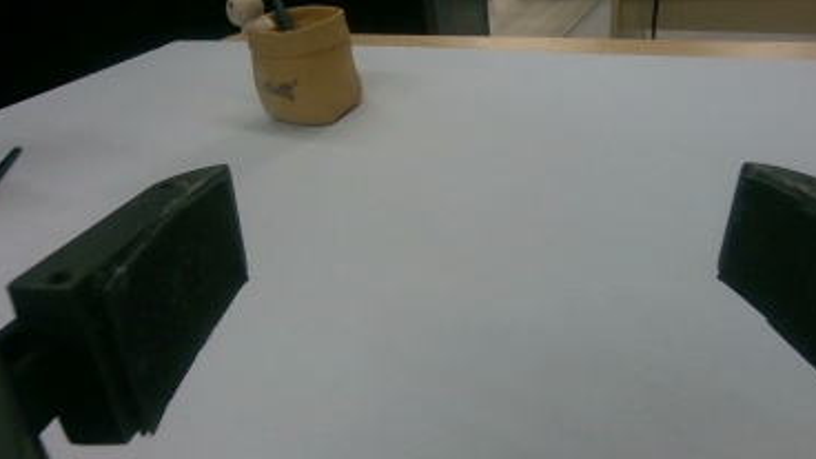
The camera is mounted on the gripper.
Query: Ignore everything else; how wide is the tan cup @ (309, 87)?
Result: 77 millimeters
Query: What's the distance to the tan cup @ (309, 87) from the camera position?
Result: 366 millimeters
